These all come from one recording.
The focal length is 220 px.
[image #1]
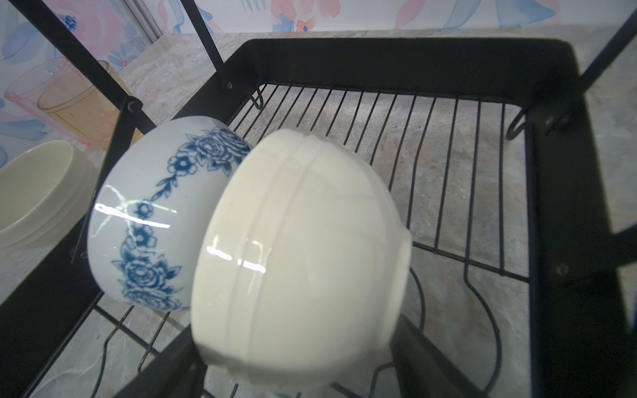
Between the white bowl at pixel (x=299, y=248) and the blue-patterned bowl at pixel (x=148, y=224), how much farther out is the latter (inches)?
1.0

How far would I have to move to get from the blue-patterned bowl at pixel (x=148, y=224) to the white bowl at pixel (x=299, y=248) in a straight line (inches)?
2.7

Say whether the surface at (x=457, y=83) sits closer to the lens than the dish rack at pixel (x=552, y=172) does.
no

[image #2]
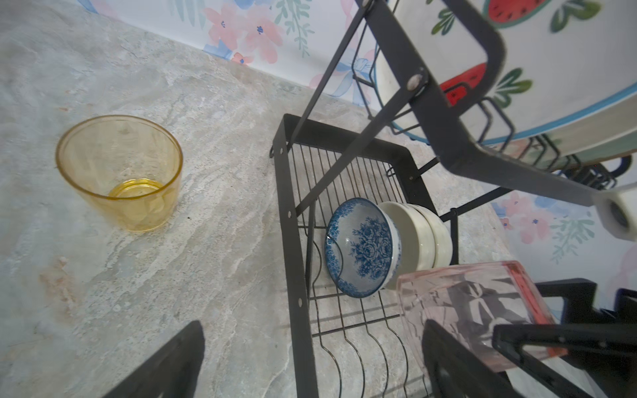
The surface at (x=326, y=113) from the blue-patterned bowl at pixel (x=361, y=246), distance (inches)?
12.4

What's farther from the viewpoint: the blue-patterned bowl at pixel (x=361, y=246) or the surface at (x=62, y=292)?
blue-patterned bowl at pixel (x=361, y=246)

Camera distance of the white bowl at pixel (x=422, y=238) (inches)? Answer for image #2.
10.5

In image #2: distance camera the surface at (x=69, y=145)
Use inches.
6.9

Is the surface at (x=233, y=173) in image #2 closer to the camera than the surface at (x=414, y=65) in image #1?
no

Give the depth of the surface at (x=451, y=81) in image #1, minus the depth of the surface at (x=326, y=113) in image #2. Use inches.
-12.3

